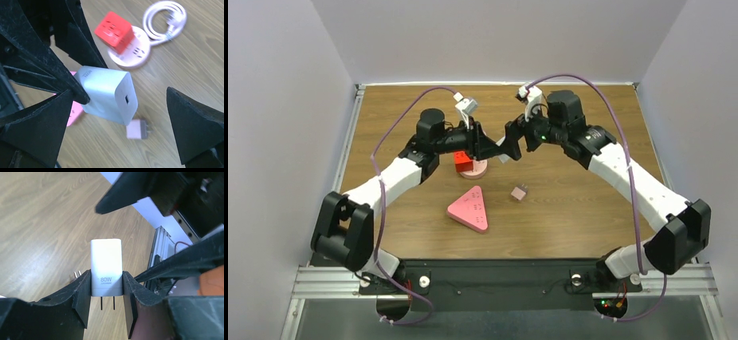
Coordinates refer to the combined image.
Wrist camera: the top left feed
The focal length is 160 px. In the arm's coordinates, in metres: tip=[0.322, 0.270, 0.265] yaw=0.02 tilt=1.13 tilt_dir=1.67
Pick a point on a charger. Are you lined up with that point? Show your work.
Charger: pixel (109, 96)
Where the gripper would land, going straight down: (119, 91)
Offset right in the image: about -0.007 m
Offset up in the image: about -0.005 m
Image right, in the arm's axes = (cos(yaw), sin(yaw)) = (cos(0.02), sin(0.02)) = (1.000, 0.020)
Image up, in the arm's axes = (-sin(yaw), cos(yaw)) = (-0.020, 1.000)
Move = offset right * image right + offset up * image up = -0.007 * (1.000, 0.020) + (-0.005) * (-0.020, 1.000) = (-0.007, -0.005) m
Goal = tip + move = (0.322, 0.270) + (-0.007, -0.005) = (0.315, 0.265) m
Distance to move = sqrt((-0.007)^2 + (-0.005)^2) = 0.009 m
Lined up (within 0.02 m)? 0.009 < 0.02, so yes
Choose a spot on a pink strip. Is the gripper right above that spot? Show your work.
Pink strip: pixel (73, 115)
Where the gripper would land, going straight down: (119, 91)
Offset right in the image: about -0.153 m
Offset up in the image: about -0.026 m
Image right, in the arm's axes = (cos(yaw), sin(yaw)) = (cos(0.02), sin(0.02)) = (1.000, 0.020)
Image up, in the arm's axes = (-sin(yaw), cos(yaw)) = (-0.020, 1.000)
Move = offset right * image right + offset up * image up = -0.153 * (1.000, 0.020) + (-0.026) * (-0.020, 1.000) = (-0.152, -0.029) m
Goal = tip + move = (0.322, 0.270) + (-0.152, -0.029) = (0.170, 0.241) m
Distance to move = sqrt((-0.152)^2 + (-0.029)^2) = 0.155 m
Lined up (within 0.02 m)? 0.155 >= 0.02, so no
